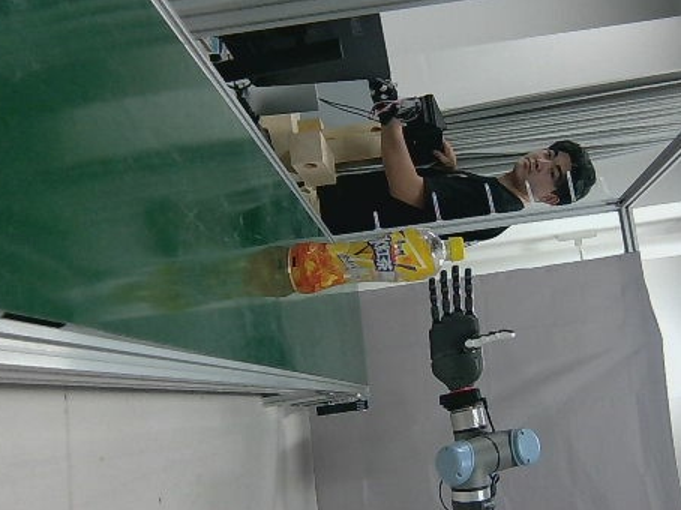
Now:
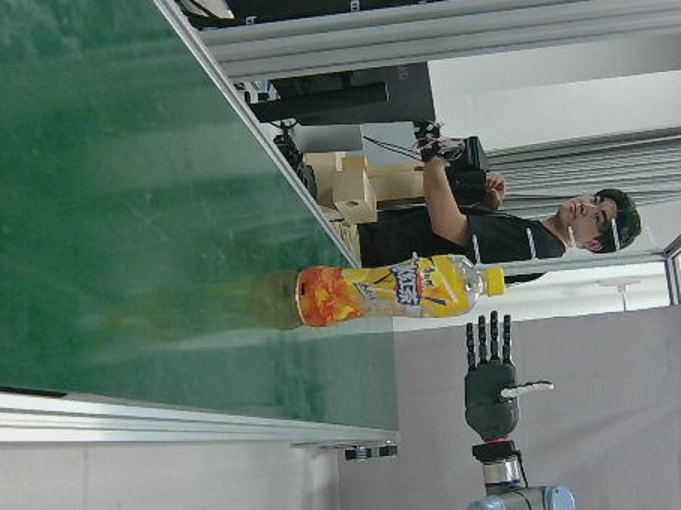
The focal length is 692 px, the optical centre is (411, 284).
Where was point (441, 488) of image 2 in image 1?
[411, 439]
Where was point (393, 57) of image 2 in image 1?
[348, 9]
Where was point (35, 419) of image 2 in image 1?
[38, 346]
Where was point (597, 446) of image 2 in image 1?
[560, 391]
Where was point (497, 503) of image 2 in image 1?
[465, 447]
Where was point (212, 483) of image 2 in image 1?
[189, 439]
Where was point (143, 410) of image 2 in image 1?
[132, 345]
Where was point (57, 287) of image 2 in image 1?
[49, 224]
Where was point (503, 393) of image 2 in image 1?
[467, 344]
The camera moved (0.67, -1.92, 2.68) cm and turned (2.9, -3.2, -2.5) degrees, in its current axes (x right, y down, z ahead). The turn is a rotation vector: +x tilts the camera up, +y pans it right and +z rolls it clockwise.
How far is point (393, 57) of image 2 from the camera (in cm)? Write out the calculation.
Same point in image 1: (348, 9)
Lens distortion: small
Without the rotation = (348, 9) rotated by (-2.9, 3.2, 2.5) degrees = (399, 48)
Shift in y = 48 - 57 = -9 px, too small to triangulate
Estimated depth ≈ 72.6 cm
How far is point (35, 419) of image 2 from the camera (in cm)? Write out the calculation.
Same point in image 1: (38, 346)
Lens distortion: small
Without the rotation = (38, 346) rotated by (-2.9, 3.2, 2.5) degrees = (82, 364)
Shift in y = 364 - 419 = -55 px
Pixels from centre = 364 - 284 = 80 px
Depth = (focal length × move down - pixels from centre × move ahead) / shift = (692 × (-1.92) - 80 × 2.68) / (-55) = (-1328.64 - 214.4) / (-55) = -1543.04 / (-55) = 28.1 cm
